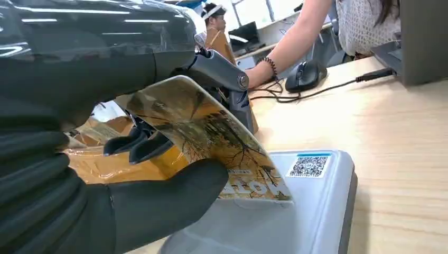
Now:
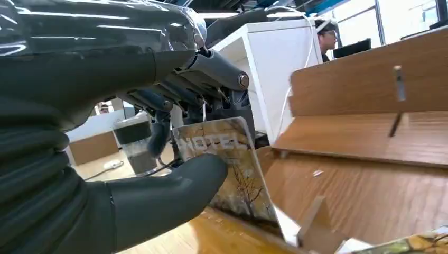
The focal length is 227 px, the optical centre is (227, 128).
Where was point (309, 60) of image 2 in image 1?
hidden
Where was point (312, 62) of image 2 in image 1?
hidden
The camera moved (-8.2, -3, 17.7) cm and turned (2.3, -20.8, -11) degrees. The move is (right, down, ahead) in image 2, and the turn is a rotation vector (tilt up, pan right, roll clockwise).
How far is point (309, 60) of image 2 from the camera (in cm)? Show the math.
Same point in image 1: hidden, so can't triangulate
Estimated depth ≈ 48.8 cm
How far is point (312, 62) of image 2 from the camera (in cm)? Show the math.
Same point in image 1: hidden, so can't triangulate
Estimated depth ≈ 49.3 cm
